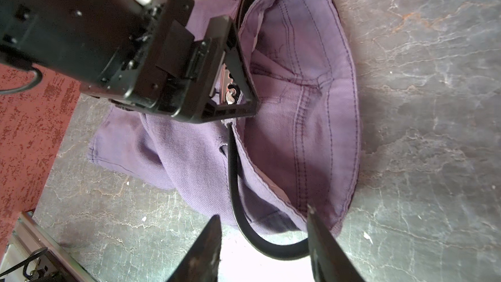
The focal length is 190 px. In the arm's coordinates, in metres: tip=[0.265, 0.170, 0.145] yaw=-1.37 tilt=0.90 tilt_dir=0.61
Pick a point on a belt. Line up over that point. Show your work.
Belt: at (233, 175)
Going straight down, the gripper lands at: (300, 215)
Gap right in the picture ≈ -0.060 m
Gap up in the picture ≈ 0.028 m
Picture right, in the arm's axes = (cos(yaw), sin(yaw)) = (cos(-1.37), sin(-1.37)) = (0.199, -0.980)
Picture up, in the arm's axes = (-sin(yaw), cos(yaw)) = (0.980, 0.199)
Move = gap right × picture right + gap up × picture up = -0.060 × (0.199, -0.980) + 0.028 × (0.980, 0.199) = (0.015, 0.064) m
Goal = tip + move = (0.265, 0.170) + (0.015, 0.064) = (0.280, 0.234) m
Length of the move = √(0.015² + 0.064²) = 0.066 m
Lined up already (within 0.02 m)? 0.066 ≥ 0.02, so no
